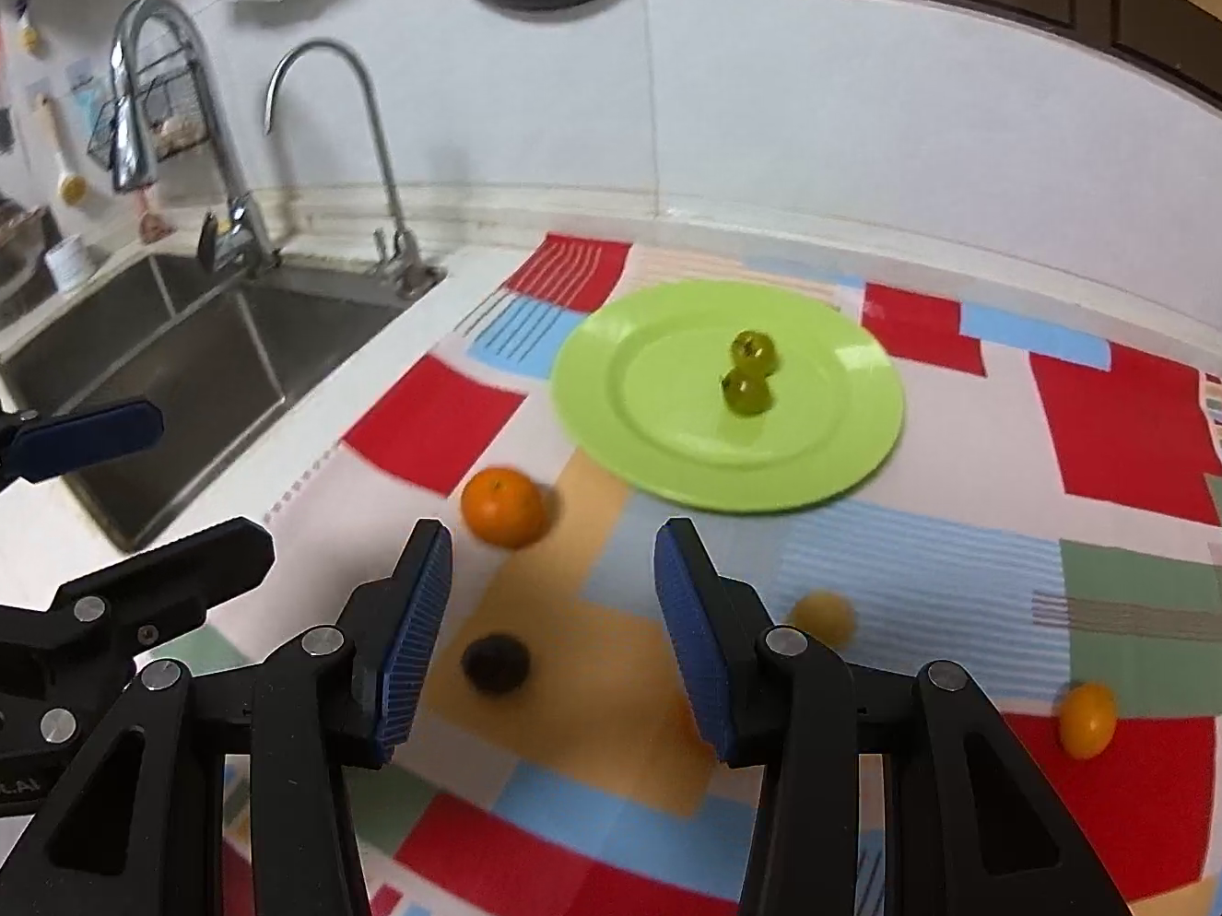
how far away is the tap at pixel 404,264 from the camera in this shot
In millimeters, please. Answer: 510 mm
will need to grip the small orange fruit at pixel 506,513, how wide is it
In millimeters, please. Answer: 40 mm
Depth check: which is nearer the camera, the yellowish fruit at pixel 823,614 or the small orange fruit at pixel 506,513? Answer: the yellowish fruit
